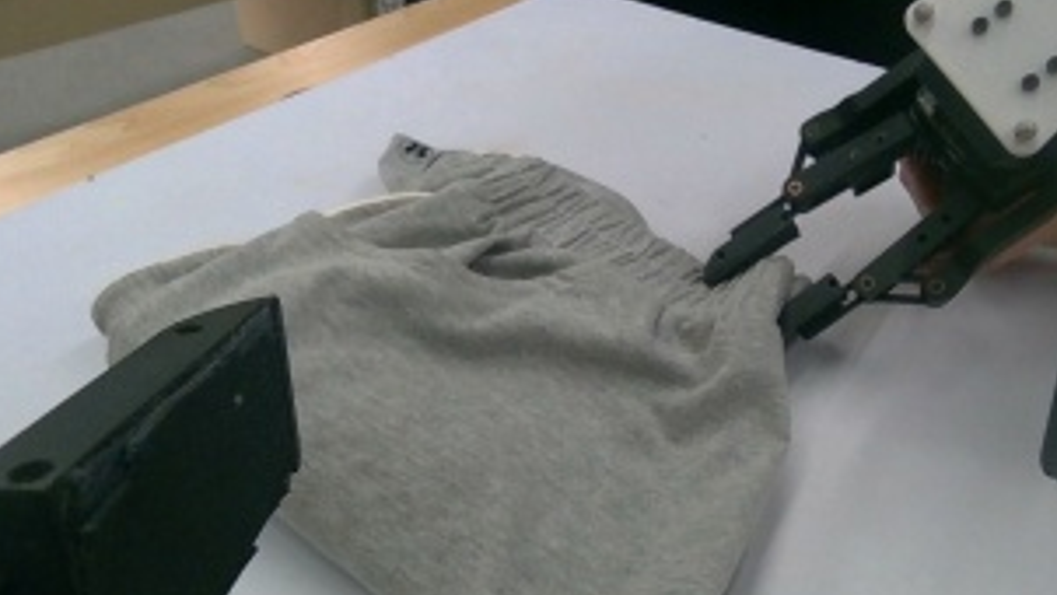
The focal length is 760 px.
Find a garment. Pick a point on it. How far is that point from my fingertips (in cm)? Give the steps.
Where the fingertips would meet: at (656, 325), depth ≈ 11.2 cm
Garment: at (512, 400), depth ≈ 23.7 cm
Forward = object depth - fingertip depth = 23.7 - 11.2 = 12.5 cm
Right of the fingertips ≈ -3.3 cm
Down from the fingertips ≈ 2.6 cm
Straight-line distance = √(forward² + right² + down²) = √(12.5² + (-3.3)² + 2.6²) = 13.2 cm
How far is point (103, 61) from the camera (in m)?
2.10
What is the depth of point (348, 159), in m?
0.40
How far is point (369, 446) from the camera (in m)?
0.21
